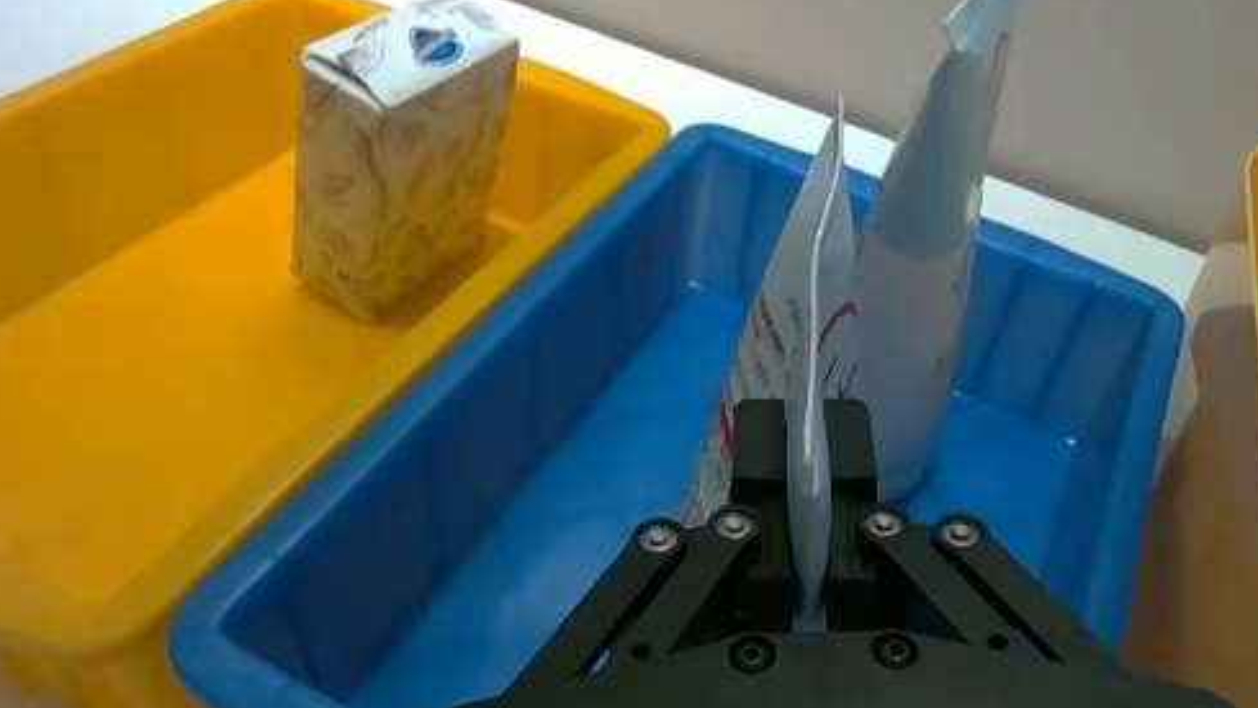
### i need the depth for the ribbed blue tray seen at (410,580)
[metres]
0.251 metres

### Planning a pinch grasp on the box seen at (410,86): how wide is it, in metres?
0.061 metres

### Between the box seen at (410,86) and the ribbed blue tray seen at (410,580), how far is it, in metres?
0.132 metres

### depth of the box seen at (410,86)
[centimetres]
27.7 centimetres

